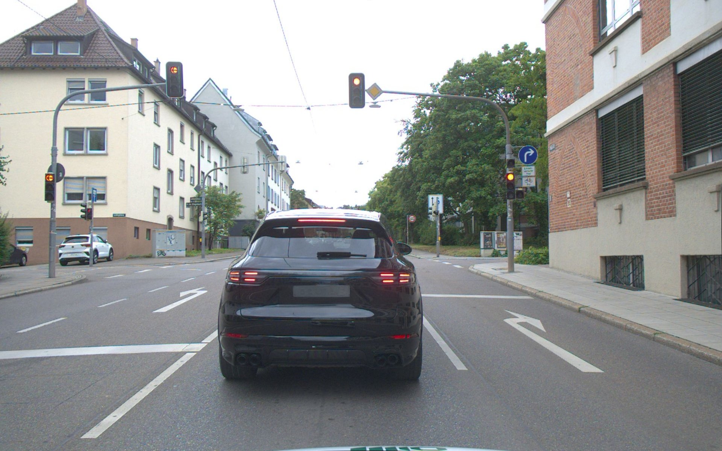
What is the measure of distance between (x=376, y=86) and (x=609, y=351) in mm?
13259

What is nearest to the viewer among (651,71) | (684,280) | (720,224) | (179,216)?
(720,224)

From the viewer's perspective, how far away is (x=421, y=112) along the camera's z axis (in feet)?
152

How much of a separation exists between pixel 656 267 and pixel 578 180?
5.00 metres

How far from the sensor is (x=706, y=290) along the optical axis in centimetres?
1161

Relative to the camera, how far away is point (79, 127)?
121 feet

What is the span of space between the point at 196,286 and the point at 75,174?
24938 mm

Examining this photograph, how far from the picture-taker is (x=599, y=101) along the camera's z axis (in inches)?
625

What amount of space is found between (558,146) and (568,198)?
1.79 metres

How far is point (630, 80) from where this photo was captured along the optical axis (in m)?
14.1

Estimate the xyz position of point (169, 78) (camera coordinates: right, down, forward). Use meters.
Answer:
(-6.18, -4.27, 18.96)

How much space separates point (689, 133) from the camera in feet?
39.8

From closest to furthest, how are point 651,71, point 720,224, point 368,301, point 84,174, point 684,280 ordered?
point 368,301 → point 720,224 → point 684,280 → point 651,71 → point 84,174

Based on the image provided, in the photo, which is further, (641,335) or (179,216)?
(179,216)

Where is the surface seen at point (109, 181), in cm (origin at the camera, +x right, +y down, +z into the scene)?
(-1564, -232, 3686)

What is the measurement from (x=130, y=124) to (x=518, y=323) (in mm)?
33063

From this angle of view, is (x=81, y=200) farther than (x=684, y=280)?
Yes

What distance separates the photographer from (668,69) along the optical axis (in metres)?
12.6

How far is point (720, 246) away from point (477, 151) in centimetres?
3712

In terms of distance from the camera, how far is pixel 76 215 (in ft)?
121

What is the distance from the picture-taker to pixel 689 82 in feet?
39.4

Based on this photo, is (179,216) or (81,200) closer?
(81,200)

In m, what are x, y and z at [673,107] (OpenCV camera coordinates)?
(6.27, -2.24, 12.42)
